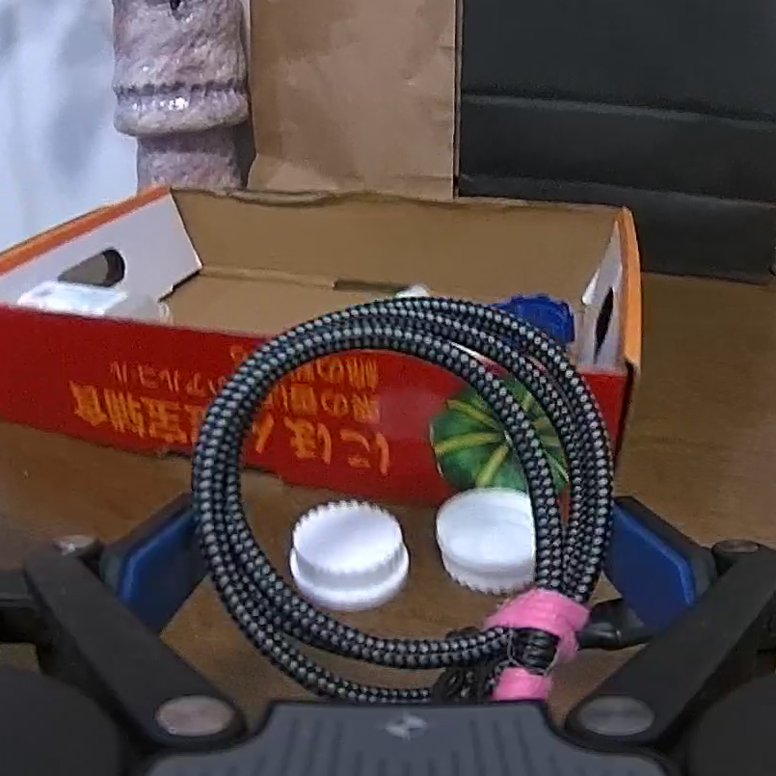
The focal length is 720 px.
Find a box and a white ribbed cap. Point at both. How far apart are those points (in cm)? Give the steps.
Box: at (211, 273), depth ~ 51.8 cm
White ribbed cap: at (345, 548), depth ~ 23.1 cm
Offset across the image ~ 17.2 cm
Depth offset = 51.8 - 23.1 = 28.7 cm
Total distance = sqrt(offset across the image**2 + depth offset**2) = sqrt(17.2**2 + 28.7**2) = 33.5 cm
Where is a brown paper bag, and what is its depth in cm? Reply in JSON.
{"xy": [350, 77], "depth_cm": 59.2}
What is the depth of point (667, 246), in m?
0.523
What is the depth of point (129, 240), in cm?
45.2
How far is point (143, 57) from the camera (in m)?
0.574
